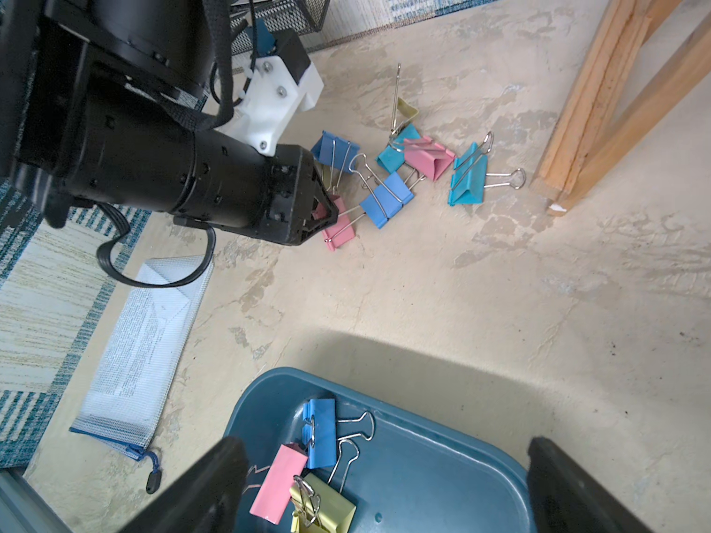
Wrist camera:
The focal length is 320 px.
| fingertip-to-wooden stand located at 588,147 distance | 25.3 centimeters |
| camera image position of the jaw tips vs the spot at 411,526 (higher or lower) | Higher |
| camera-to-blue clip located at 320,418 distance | 27.6 centimeters |
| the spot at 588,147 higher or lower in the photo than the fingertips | Higher |
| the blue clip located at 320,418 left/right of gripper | Left |
